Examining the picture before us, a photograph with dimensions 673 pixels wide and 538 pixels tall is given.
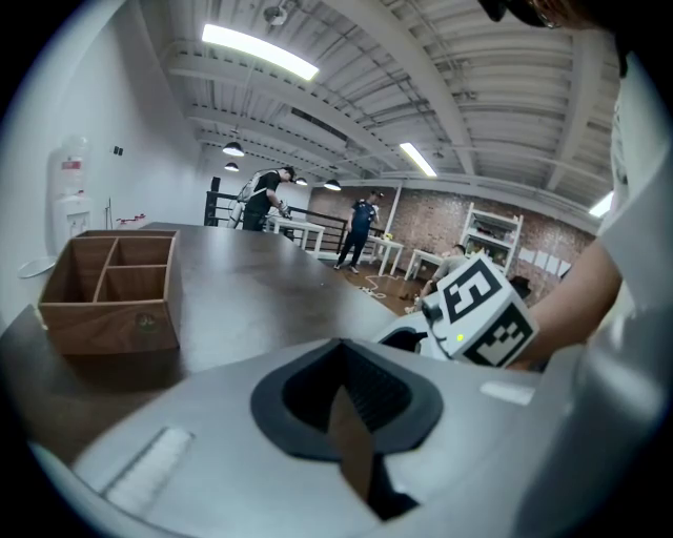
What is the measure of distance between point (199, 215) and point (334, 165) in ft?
14.840

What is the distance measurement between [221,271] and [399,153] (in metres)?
4.071

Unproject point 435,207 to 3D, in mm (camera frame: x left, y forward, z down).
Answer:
(-2342, 3330, -1353)

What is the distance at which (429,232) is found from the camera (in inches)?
136.73

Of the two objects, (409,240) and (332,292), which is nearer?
(332,292)

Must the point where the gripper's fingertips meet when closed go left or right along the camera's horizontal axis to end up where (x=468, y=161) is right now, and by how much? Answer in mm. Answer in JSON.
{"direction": "right", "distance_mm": 2163}

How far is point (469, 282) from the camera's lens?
0.104 m

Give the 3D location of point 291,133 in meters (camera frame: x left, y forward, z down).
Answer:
(1.137, 3.173, -3.206)

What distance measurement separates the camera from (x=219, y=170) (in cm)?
393.5

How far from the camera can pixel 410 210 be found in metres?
3.832

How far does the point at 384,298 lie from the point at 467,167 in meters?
2.767

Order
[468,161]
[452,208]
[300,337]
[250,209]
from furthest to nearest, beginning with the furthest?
1. [452,208]
2. [468,161]
3. [250,209]
4. [300,337]

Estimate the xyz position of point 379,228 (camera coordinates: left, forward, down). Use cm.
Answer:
(-119.4, 446.6, -103.1)

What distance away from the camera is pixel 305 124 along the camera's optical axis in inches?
91.72

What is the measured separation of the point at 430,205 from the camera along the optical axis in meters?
3.422

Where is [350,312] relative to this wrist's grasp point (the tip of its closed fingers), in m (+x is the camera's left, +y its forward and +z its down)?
(-0.018, 0.205, 0.046)

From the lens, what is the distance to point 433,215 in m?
3.382

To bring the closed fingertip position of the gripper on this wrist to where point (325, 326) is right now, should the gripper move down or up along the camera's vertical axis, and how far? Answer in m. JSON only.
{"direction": "down", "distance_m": 0.052}

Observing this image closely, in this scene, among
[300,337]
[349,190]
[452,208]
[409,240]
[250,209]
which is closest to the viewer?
[300,337]

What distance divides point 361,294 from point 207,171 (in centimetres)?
613.7

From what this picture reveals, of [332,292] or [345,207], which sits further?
[345,207]

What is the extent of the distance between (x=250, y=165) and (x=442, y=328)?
20.439 ft

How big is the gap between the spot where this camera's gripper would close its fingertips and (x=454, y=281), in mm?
104

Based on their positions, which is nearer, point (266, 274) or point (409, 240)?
point (266, 274)

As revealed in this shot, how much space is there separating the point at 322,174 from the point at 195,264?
215.11 inches

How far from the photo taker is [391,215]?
4.169 metres

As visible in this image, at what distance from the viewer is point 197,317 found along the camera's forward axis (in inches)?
6.94
